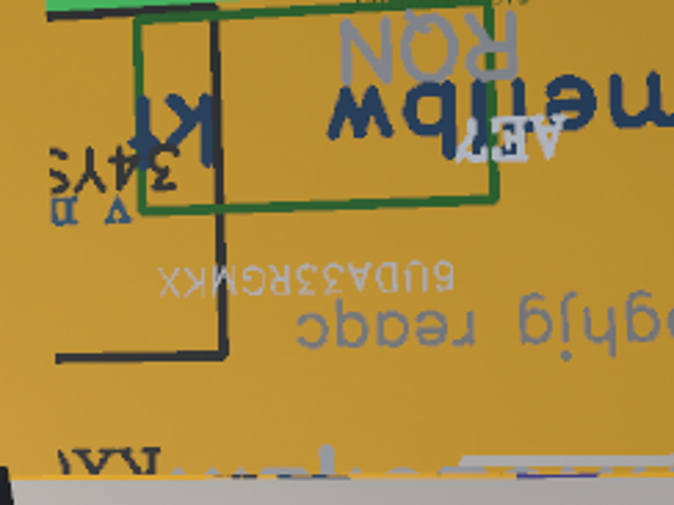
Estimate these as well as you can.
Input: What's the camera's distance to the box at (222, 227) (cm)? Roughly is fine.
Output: 14 cm
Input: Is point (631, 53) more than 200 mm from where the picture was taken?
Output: no
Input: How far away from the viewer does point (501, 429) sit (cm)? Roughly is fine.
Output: 14 cm
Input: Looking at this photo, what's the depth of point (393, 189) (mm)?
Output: 139 mm
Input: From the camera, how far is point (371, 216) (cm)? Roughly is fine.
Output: 14 cm
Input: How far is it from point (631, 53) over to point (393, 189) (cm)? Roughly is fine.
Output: 3 cm
